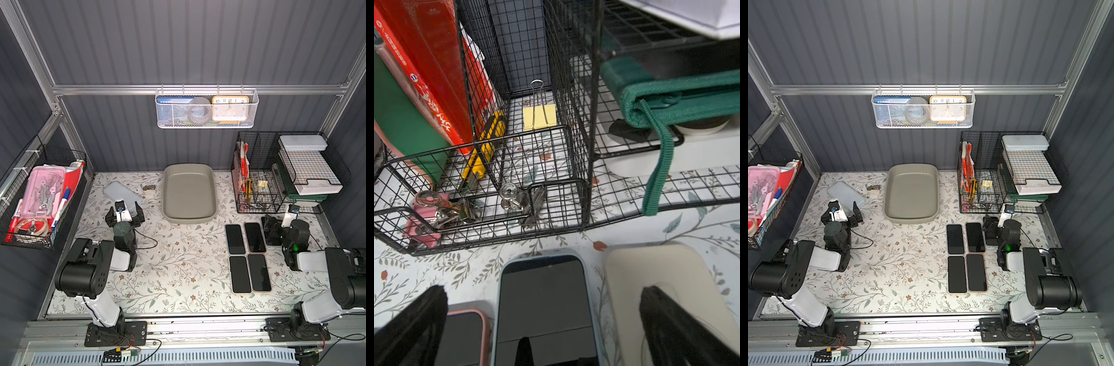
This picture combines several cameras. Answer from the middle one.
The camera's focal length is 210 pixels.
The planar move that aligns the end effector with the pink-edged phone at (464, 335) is 6.1 cm left and 7.8 cm down.
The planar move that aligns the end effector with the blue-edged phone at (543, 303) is 0.3 cm left and 6.5 cm down.
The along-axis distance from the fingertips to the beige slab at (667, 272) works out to 5.6 cm.
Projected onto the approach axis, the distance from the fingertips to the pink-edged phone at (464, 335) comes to 2.5 cm.
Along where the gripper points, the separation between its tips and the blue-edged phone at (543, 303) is 4.0 cm.
